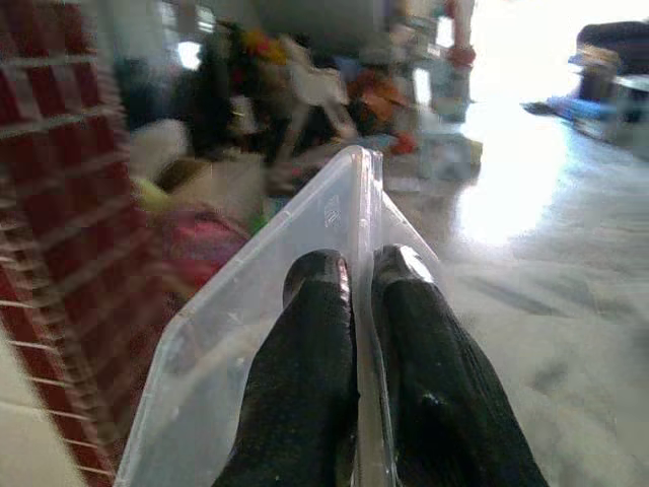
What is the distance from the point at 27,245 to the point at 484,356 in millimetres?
377

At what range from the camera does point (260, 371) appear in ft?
0.20

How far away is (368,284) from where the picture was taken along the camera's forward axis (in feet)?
0.29

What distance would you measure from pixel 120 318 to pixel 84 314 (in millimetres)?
53

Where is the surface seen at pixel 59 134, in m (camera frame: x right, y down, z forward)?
(-0.232, -0.090, 0.359)

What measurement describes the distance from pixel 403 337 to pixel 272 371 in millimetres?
22

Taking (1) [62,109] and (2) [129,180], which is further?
(2) [129,180]

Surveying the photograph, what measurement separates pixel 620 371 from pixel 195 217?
106.1 cm

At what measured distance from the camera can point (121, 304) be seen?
444 millimetres

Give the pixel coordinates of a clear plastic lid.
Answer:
(255, 346)

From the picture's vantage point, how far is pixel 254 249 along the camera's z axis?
0.15 metres

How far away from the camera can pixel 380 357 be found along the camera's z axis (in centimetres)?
7.8

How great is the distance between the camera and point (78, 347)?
0.39 m

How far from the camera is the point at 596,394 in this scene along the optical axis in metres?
0.95

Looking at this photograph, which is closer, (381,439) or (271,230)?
(381,439)

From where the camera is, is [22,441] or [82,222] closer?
[82,222]

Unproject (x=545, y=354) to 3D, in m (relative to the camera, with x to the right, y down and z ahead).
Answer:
(0.572, 0.304, 1.069)

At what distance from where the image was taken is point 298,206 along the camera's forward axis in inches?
5.42
